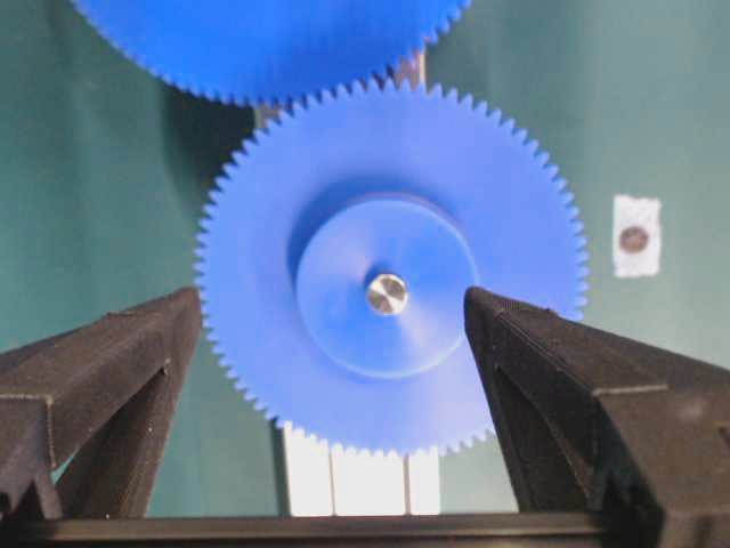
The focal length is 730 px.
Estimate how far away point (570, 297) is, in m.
0.228
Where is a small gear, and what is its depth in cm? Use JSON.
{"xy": [379, 202], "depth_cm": 21.4}
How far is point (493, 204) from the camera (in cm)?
22.2
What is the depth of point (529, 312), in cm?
13.7
